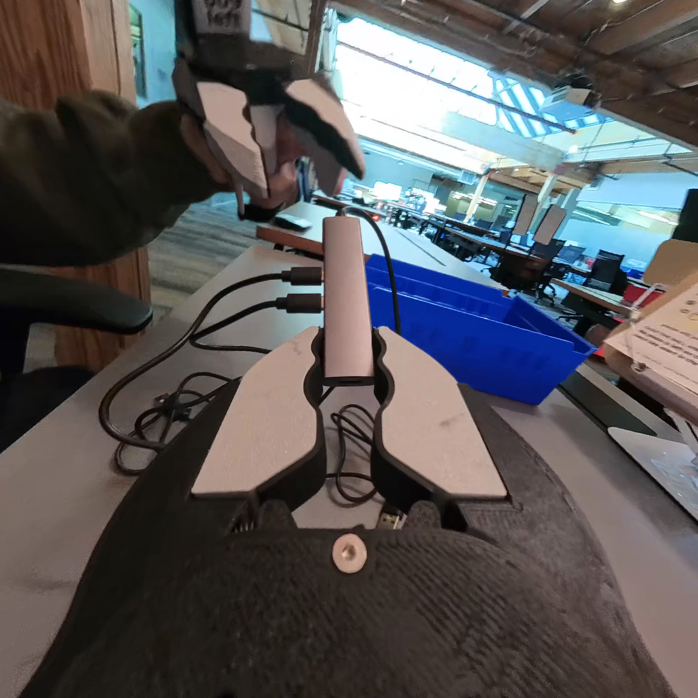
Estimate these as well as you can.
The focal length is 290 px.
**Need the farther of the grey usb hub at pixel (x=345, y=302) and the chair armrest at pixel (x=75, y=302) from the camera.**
The chair armrest

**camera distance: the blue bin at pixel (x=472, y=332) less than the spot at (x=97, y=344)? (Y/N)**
Y

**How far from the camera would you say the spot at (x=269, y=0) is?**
460.7 cm

